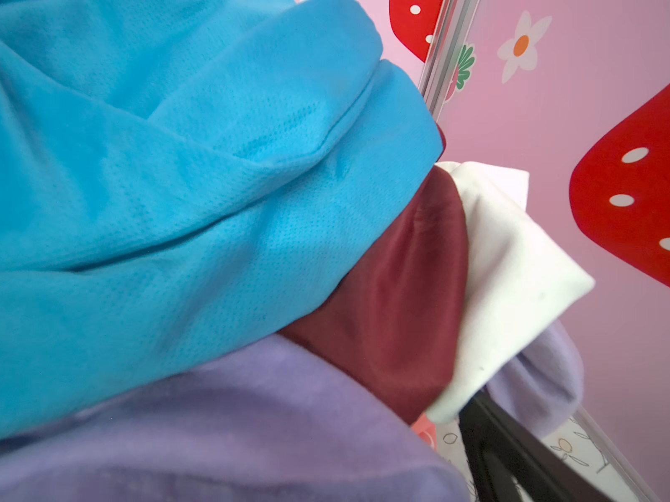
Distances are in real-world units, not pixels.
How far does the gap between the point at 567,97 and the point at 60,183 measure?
0.378 m

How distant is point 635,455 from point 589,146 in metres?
0.245

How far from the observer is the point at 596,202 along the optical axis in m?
0.260

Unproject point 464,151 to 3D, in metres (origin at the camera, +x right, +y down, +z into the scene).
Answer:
(0.183, -0.133, 0.408)

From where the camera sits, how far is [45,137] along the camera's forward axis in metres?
0.066

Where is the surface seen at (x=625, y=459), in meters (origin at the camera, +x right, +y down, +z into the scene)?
(0.243, 0.164, 0.251)

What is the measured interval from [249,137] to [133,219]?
3.4cm

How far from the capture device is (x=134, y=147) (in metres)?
0.066

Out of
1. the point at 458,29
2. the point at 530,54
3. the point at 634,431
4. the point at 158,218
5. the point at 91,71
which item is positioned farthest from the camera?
the point at 458,29

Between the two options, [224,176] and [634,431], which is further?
[634,431]

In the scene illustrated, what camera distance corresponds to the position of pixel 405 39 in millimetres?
409

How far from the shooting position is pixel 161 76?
0.086 meters

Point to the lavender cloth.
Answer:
(250,434)

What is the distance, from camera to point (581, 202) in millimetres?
271

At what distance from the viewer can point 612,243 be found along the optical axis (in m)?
0.251

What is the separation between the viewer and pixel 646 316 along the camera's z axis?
9.12 inches

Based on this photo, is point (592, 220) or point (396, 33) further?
point (396, 33)

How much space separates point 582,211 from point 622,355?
0.388ft

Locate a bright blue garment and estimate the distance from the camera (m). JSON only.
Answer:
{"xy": [143, 195], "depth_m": 0.063}
